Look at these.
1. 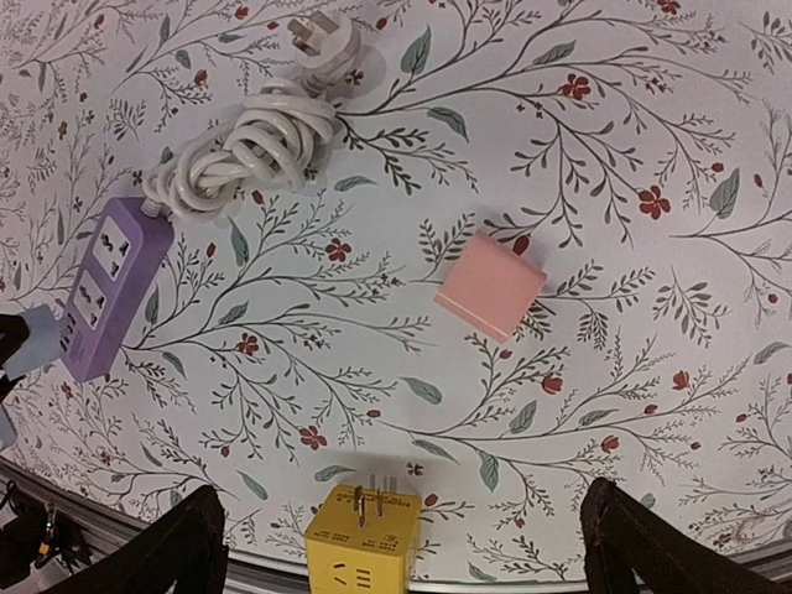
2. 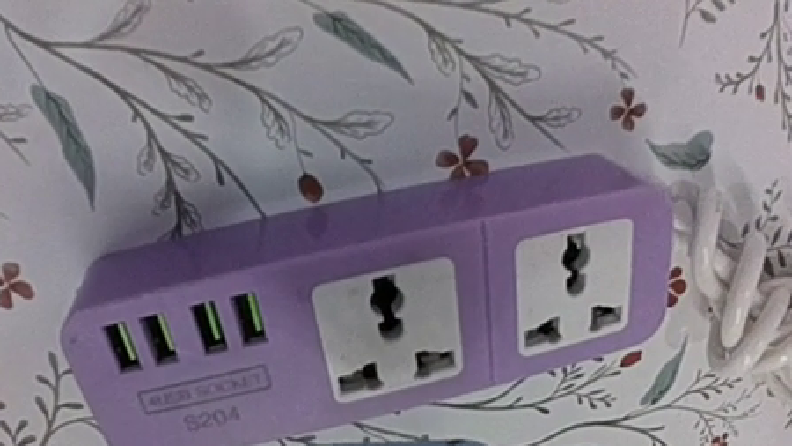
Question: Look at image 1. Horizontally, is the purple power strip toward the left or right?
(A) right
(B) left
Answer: B

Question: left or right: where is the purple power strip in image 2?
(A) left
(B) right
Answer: A

